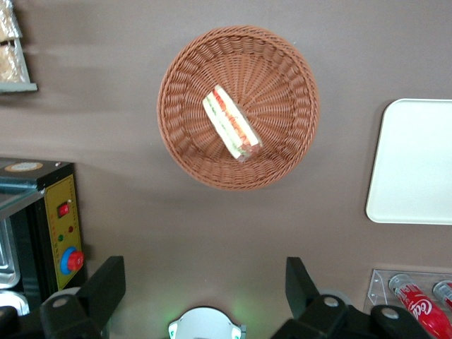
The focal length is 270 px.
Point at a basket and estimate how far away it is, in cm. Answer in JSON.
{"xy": [265, 75], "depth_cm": 50.8}
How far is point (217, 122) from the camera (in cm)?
47.5
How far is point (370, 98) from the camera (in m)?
0.53
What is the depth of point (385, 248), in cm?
63.0
